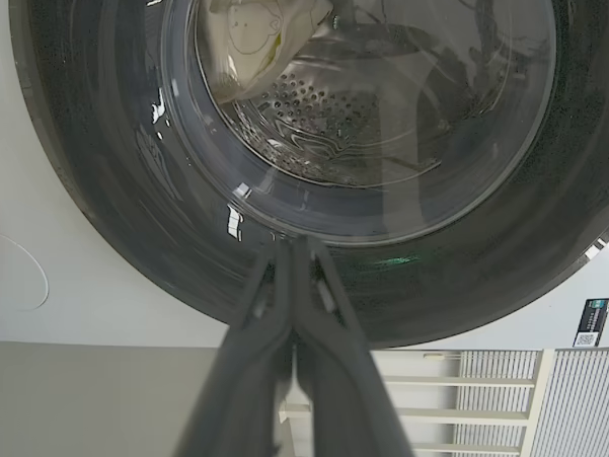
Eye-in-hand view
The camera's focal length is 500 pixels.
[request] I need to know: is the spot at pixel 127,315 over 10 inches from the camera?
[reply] Yes
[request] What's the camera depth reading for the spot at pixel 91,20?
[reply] Estimated at 12 inches.
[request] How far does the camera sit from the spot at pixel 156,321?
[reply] That's 20 inches.
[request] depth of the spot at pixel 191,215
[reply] It's 15 inches away.
